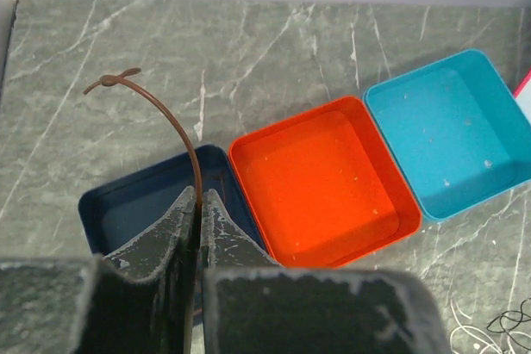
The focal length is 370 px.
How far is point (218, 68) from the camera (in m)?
0.54
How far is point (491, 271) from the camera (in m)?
0.47
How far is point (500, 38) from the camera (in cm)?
56.0
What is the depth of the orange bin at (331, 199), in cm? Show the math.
Real span ≈ 18.6 cm
Edge pixels: (254, 216), (393, 158)
Span in the image = √((393 − 254)² + (216 − 158)²) = 151 px
Depth = focal length × real span ÷ span in the image = 370 × 18.6 ÷ 151 = 45.6 cm
